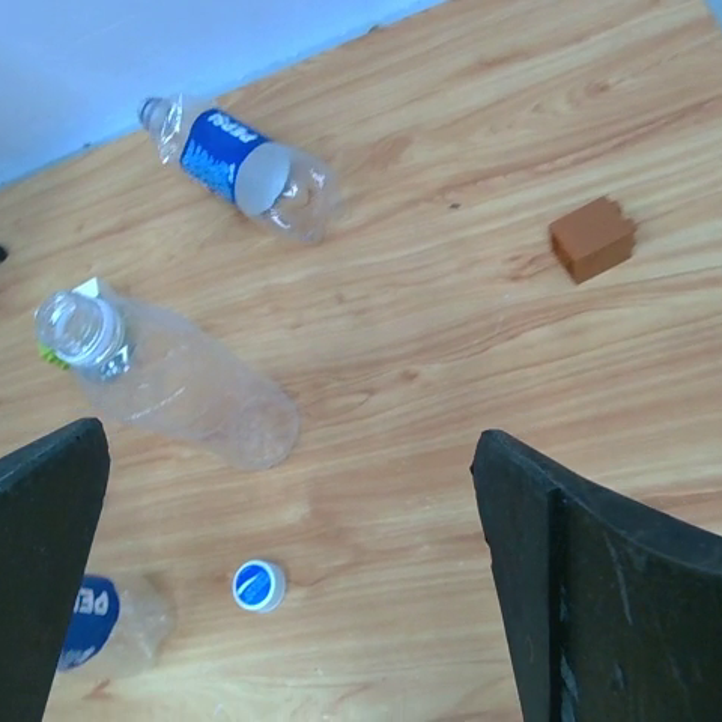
The gap between the jaw tips and the bottle seen at (269, 179) is about 0.370 m.
From the fingertips, the distance to the cap seen at (260, 578) comes to 0.278 m.
